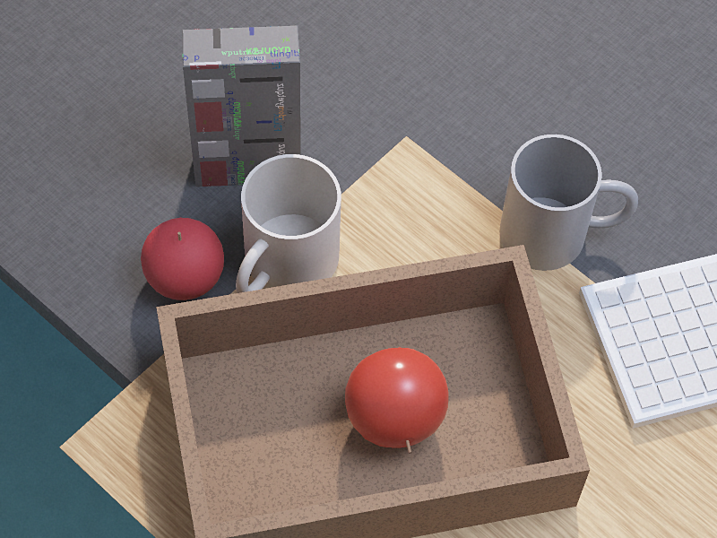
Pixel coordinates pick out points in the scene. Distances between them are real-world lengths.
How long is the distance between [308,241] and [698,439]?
0.355 metres

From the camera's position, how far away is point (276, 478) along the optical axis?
4.438ft

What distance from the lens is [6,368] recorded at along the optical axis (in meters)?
2.434

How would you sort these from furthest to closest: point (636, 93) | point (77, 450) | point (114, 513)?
point (114, 513) → point (636, 93) → point (77, 450)

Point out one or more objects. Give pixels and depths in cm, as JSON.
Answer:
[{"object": "box", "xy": [241, 99], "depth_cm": 137.8}]

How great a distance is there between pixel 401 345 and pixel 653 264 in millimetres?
233

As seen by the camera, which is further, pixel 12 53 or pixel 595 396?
pixel 12 53

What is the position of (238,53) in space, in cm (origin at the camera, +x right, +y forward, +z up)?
(-9.4, 134.2, 17.0)

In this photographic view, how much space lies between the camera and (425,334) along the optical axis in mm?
1419

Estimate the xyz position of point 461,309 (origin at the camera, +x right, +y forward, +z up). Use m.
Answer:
(0.086, 1.431, -0.034)

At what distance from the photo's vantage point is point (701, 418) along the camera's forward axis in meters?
1.391

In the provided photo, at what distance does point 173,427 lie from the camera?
4.513 feet

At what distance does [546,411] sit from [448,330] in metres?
0.123

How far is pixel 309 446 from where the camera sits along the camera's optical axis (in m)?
1.367

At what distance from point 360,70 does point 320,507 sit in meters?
0.463

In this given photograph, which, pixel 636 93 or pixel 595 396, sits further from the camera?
pixel 636 93

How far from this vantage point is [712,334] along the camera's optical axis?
1.410 meters

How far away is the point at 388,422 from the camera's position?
4.295 ft
